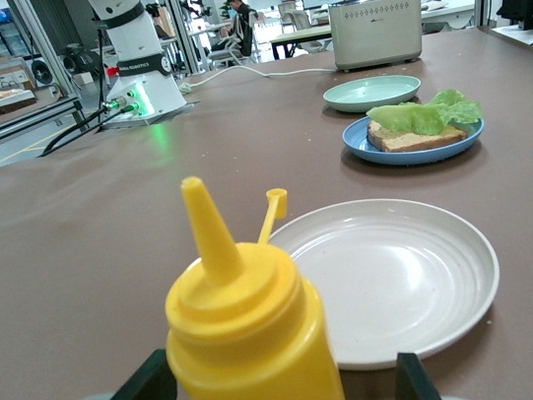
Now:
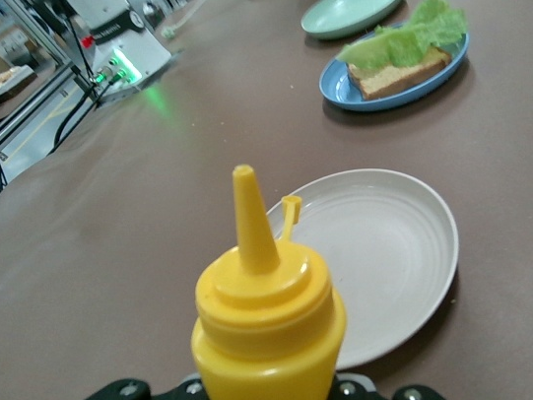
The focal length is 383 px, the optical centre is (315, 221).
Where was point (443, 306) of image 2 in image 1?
[480, 326]
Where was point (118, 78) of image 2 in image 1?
[130, 109]
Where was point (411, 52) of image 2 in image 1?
[431, 125]
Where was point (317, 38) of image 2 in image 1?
[336, 110]
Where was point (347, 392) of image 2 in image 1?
on the gripper
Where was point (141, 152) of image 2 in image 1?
[142, 169]
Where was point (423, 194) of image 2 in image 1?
[452, 226]
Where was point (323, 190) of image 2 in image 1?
[346, 214]
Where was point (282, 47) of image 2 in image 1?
[299, 112]
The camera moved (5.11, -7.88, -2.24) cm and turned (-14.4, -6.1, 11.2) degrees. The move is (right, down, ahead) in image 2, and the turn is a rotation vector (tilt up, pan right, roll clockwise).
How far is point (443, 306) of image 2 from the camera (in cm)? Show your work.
Same point in image 1: (480, 326)
Lens distortion: small
Corrected for the turn = (480, 326) rotated by (14.4, 6.1, -11.2) degrees = (534, 192)
Disparity in y = 192 - 306 = -114 px
Pixels from centre = 192 - 221 = -29 px
Depth = (focal length * move down - pixels from centre * move ahead) / disparity = (383 * (-7.88) - (-29) * (-2.24)) / (-114) = (-3018.04 - 64.96) / (-114) = -3083 / (-114) = 27.0 cm
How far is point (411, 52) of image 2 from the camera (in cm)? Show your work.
Same point in image 1: (431, 125)
Lens distortion: small
Corrected for the turn = (431, 125) rotated by (14.4, 6.1, -11.2) degrees = (459, -22)
Disparity in y = -22 - 52 = -74 px
Pixels from centre = -22 - 221 = -243 px
Depth = (focal length * move down - pixels from centre * move ahead) / disparity = (383 * (-7.88) - (-243) * (-2.24)) / (-74) = (-3018.04 - 544.32) / (-74) = -3562.36 / (-74) = 48.1 cm
